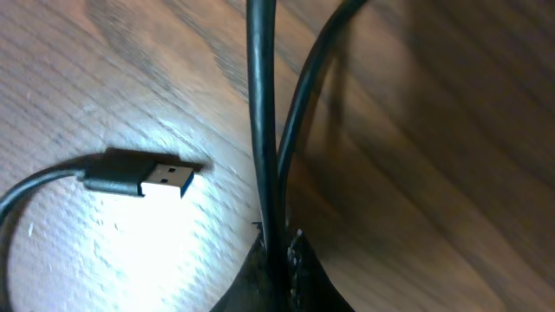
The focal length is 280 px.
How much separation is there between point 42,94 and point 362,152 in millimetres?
110

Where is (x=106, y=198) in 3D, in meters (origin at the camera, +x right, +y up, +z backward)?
(-0.061, -0.016, -0.101)

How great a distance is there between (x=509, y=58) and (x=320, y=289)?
91 millimetres

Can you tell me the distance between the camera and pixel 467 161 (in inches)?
3.71

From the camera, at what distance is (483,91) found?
0.294 feet

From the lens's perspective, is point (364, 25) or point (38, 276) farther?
point (38, 276)

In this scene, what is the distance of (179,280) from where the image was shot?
106 mm

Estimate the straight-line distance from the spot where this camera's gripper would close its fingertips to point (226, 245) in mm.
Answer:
19

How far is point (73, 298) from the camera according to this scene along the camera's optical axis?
0.11 m

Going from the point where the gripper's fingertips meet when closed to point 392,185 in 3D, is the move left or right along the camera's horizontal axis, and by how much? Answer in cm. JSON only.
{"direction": "right", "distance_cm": 4.1}

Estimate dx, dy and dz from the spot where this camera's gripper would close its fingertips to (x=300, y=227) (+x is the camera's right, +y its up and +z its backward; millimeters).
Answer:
(9, 9, -6)

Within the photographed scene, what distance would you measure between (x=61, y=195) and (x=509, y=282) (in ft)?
0.55

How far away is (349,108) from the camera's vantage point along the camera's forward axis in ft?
0.30

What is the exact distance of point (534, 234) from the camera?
3.89 inches

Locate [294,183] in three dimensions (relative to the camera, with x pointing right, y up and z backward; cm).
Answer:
(0.7, -1.0, -9.7)

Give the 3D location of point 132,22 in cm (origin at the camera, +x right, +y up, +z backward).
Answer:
(-4.5, 4.2, -8.9)

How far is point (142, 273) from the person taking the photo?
0.349 ft

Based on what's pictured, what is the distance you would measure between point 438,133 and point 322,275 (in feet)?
0.20

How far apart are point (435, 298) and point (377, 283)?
0.02 metres

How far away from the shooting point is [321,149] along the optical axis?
9.5 cm

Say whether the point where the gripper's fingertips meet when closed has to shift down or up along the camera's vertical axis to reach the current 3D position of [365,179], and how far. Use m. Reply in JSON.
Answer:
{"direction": "up", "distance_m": 0.026}

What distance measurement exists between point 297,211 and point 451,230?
0.06 meters

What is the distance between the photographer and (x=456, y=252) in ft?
0.33

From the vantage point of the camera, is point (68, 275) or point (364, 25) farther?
point (68, 275)
